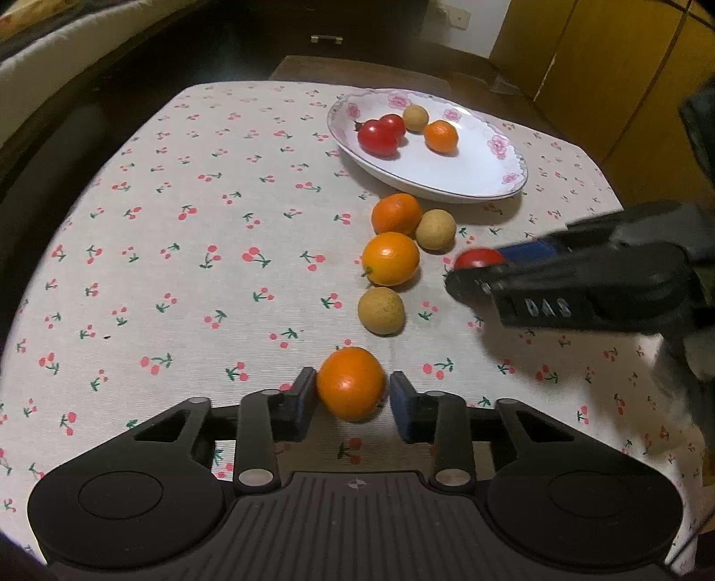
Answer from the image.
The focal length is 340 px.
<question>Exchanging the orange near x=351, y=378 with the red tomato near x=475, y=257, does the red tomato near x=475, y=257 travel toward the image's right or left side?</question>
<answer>Left.</answer>
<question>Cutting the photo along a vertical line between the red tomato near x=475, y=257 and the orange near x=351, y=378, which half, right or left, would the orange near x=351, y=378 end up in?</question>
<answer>Left.</answer>
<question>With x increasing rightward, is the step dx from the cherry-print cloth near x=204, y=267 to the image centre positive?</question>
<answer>Yes.</answer>
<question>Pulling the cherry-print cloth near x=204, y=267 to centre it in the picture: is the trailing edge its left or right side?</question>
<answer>Left.</answer>
